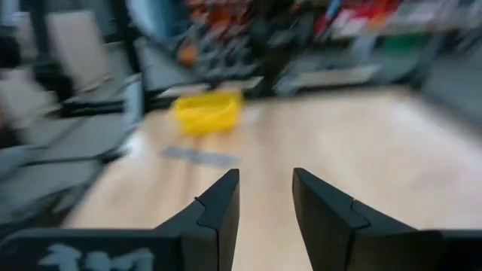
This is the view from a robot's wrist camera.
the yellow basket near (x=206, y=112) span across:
14.8cm.
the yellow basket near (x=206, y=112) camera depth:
55.3cm.
